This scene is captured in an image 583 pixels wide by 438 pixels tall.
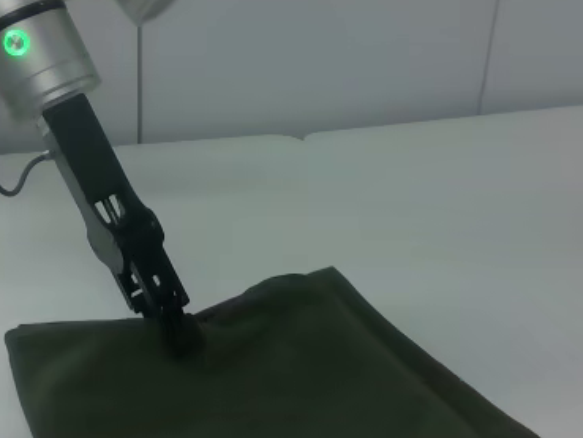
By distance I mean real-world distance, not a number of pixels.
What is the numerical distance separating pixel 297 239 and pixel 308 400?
230mm

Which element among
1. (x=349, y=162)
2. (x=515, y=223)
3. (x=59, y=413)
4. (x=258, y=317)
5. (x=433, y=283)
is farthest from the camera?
(x=349, y=162)

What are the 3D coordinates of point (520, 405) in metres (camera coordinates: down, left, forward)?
(0.103, -0.126, 0.539)

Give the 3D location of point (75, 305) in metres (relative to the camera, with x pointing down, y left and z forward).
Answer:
(0.057, 0.141, 0.615)

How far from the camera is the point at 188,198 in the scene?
798 mm

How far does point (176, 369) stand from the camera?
52.7cm

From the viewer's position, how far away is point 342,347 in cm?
57.1

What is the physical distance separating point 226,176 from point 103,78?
162 mm

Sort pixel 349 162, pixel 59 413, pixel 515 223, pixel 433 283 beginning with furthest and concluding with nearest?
pixel 349 162 → pixel 515 223 → pixel 433 283 → pixel 59 413

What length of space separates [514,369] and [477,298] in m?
0.091

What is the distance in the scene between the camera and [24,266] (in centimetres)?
66.4

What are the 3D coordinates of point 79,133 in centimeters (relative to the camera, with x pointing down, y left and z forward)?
(-4.4, 11.0, 49.2)

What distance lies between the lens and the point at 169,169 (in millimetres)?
859

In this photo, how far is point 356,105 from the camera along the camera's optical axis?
1.019 metres

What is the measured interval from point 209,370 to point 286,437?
0.066m

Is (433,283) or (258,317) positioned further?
(433,283)

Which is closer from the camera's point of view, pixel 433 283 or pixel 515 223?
pixel 433 283

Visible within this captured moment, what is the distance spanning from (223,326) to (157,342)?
4.4 centimetres

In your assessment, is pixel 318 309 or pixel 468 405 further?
pixel 318 309

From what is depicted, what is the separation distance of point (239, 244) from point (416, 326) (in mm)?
164

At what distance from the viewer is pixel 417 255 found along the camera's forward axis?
2.365 feet

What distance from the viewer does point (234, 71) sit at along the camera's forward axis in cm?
95.1

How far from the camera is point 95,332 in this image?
1.820 feet
